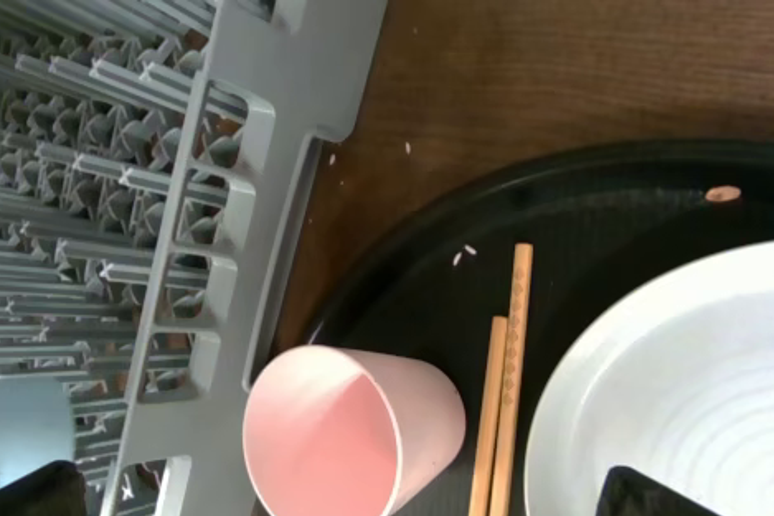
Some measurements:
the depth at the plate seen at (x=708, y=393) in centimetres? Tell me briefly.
20 cm, roughly.

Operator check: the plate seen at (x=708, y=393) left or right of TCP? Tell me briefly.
My answer: right.

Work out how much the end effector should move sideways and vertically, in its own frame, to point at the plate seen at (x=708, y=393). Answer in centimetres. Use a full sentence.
The gripper should go 14 cm to the right and 4 cm down.

